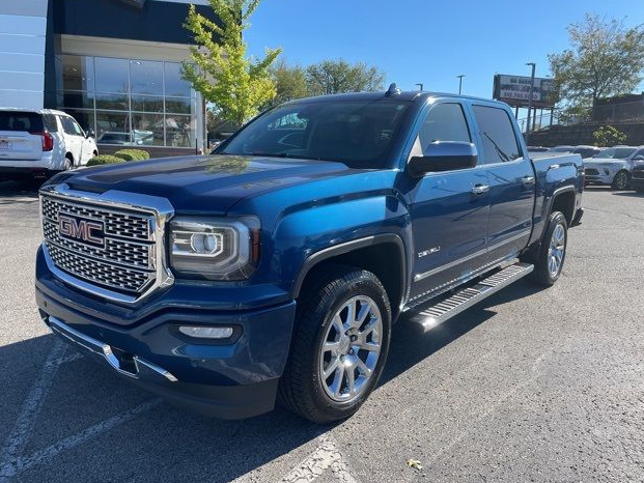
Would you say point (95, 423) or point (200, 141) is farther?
point (200, 141)

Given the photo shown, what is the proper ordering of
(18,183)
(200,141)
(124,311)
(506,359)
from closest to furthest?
(124,311) < (506,359) < (18,183) < (200,141)

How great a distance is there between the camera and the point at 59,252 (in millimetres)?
3132

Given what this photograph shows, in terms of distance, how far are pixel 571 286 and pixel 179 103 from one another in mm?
20451

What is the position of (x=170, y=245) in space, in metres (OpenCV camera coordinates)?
(-0.72, 0.02, 2.46)

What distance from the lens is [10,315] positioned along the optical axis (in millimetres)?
4633

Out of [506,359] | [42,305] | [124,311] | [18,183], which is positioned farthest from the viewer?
[18,183]

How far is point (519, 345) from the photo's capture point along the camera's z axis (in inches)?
171

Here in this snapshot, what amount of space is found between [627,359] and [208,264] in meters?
3.48

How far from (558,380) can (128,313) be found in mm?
2953

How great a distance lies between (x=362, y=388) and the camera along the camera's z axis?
10.3 feet

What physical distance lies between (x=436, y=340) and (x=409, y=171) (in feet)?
5.60

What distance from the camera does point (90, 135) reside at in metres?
15.4

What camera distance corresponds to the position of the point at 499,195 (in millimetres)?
4465

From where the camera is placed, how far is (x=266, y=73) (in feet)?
55.3

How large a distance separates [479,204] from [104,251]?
2798mm

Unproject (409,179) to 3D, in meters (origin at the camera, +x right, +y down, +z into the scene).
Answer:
(0.56, -0.40, 3.36)

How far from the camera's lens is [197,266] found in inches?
96.5

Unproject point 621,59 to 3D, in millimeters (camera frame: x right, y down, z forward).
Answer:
(25084, -15232, 43774)

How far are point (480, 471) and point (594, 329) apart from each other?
2.71 m

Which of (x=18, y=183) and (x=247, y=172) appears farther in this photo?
(x=18, y=183)

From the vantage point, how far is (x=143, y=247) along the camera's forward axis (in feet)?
8.23

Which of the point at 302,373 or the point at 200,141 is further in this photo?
the point at 200,141
